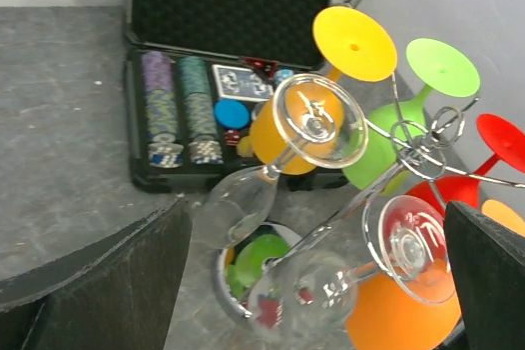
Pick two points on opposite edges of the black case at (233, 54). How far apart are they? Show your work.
True span ~ 32.9 cm
Opposite edges: (128, 49), (322, 60)
Apparent span = sqrt((322 - 128)**2 + (60 - 49)**2) = 194 px
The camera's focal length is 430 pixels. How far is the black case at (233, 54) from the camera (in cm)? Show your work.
Distance from the camera = focal length * true span / apparent span = 430 * 32.9 / 194 = 72.9 cm
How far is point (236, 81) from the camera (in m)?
0.655
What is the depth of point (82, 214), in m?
0.503
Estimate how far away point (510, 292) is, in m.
0.096
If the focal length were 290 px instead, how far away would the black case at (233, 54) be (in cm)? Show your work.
Distance from the camera = focal length * true span / apparent span = 290 * 32.9 / 194 = 49.2 cm
